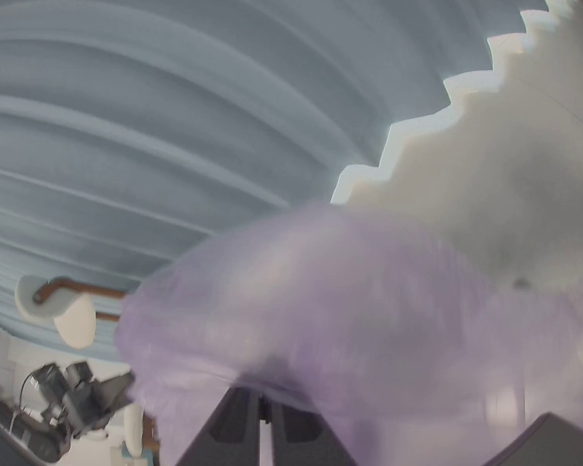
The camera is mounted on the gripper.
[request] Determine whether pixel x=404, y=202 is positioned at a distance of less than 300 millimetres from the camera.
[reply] No
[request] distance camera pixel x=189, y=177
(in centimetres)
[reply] 46.2 centimetres
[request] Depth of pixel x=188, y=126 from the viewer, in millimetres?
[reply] 333 millimetres
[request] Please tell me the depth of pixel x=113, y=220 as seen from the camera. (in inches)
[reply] 17.7 inches
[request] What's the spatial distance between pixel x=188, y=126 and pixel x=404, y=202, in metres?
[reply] 0.464 metres
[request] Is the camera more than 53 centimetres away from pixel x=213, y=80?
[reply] No
